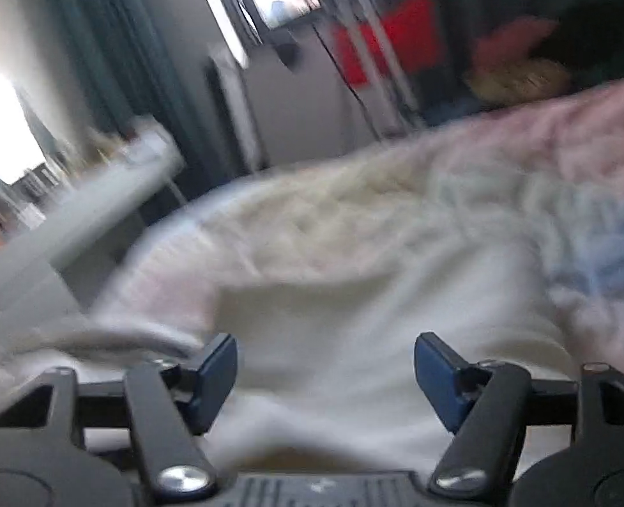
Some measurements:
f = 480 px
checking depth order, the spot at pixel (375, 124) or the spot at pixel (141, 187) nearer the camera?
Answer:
spot at pixel (375, 124)
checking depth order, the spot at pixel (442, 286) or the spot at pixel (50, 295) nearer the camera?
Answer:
spot at pixel (442, 286)
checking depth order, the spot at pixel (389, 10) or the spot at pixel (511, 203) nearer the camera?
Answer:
spot at pixel (511, 203)
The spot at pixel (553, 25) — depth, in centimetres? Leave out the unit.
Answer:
119
